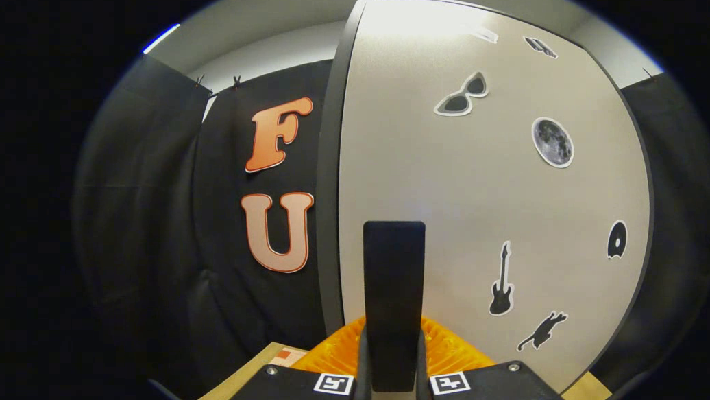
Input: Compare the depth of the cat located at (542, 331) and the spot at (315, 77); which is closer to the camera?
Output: The cat located at (542, 331).
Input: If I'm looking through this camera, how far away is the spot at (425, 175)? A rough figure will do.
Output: 15 cm.
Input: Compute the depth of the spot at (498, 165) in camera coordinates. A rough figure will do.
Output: 14 cm.
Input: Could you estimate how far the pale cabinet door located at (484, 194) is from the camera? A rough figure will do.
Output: 14 cm.
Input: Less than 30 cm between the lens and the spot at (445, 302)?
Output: Yes.
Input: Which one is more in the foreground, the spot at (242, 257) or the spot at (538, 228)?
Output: The spot at (538, 228).
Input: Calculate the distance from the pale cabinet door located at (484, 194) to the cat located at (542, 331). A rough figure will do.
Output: 15 cm.
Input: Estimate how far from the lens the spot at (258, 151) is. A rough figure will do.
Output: 83 cm.
